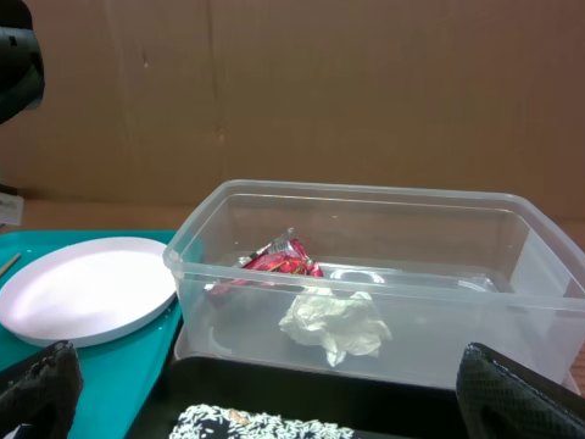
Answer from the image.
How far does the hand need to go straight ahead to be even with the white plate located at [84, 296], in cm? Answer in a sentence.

The fingertips would draw even with the white plate located at [84, 296] after a forward move of 27.1 cm.

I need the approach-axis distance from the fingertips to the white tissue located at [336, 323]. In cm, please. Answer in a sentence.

For the fingertips to be even with the white tissue located at [336, 323], the arm must advance 16.4 cm.

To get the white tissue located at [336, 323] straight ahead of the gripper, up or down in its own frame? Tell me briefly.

The gripper should go down.

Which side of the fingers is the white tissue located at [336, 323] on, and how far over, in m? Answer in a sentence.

The left/right gap between the gripper fingers and the white tissue located at [336, 323] measures 0.051 m right.

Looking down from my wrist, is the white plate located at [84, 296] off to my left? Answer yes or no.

yes

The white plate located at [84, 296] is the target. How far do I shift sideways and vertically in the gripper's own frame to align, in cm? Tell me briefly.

Move 19.5 cm left and 17.8 cm down.

